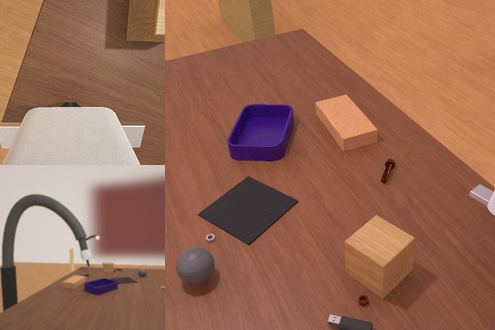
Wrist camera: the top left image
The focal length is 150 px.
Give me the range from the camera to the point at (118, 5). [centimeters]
17.3

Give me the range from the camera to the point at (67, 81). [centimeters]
17.6

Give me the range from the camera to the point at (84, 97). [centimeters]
18.4

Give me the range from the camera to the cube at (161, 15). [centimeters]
13.1

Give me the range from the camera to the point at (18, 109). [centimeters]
16.9

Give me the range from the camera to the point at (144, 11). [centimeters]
14.8

